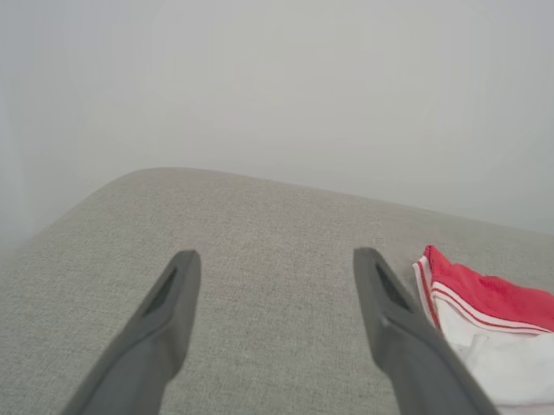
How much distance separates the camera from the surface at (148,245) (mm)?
324

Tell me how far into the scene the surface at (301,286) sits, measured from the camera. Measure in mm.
286

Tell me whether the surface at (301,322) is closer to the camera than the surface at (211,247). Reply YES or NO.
YES

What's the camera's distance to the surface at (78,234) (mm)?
340

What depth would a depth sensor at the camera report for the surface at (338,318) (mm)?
263

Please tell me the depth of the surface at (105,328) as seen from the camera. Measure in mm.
255

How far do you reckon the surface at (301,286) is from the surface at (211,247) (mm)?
84

